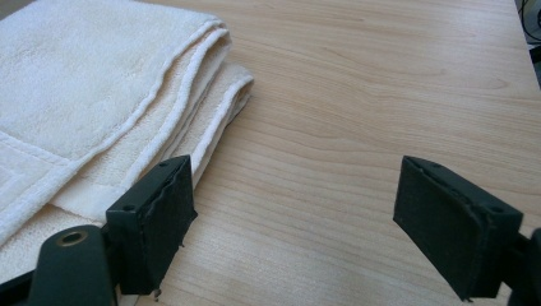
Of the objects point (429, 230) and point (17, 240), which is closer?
point (429, 230)

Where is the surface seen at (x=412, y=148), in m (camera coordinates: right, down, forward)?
(0.089, -0.003, 0.171)

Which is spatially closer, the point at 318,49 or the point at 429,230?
the point at 429,230

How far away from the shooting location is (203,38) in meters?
0.164

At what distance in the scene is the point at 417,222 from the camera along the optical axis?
82mm

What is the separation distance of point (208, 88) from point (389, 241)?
13.0cm

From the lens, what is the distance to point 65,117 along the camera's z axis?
137 mm

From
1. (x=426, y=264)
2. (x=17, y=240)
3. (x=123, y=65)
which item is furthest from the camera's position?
(x=123, y=65)

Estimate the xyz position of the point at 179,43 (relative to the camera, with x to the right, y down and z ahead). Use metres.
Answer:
(-0.053, -0.063, 0.161)

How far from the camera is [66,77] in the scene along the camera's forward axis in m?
0.157

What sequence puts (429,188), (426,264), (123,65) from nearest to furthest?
1. (429,188)
2. (426,264)
3. (123,65)

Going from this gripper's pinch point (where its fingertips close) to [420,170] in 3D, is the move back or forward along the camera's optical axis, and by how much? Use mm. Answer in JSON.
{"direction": "back", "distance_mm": 31}

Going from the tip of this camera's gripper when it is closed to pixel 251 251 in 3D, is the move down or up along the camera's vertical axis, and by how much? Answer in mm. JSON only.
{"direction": "down", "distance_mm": 42}

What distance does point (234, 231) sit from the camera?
0.470 feet

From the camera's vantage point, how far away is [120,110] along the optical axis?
0.142m

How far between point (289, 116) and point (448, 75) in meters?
0.130

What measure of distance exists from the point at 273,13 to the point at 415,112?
17.3 cm

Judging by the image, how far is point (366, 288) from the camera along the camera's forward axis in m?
0.125

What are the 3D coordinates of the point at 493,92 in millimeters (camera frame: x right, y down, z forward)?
(161, -44, 199)

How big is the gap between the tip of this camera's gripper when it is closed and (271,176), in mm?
52

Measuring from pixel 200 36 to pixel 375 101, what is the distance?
12.5 cm

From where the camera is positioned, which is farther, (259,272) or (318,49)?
(318,49)

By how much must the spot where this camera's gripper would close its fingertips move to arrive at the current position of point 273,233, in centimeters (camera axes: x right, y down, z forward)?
(-0.7, 3.5, 2.9)

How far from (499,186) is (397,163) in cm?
5.5

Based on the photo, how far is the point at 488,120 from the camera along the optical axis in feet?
0.600

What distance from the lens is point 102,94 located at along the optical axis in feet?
0.486

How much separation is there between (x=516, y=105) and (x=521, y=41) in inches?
3.44
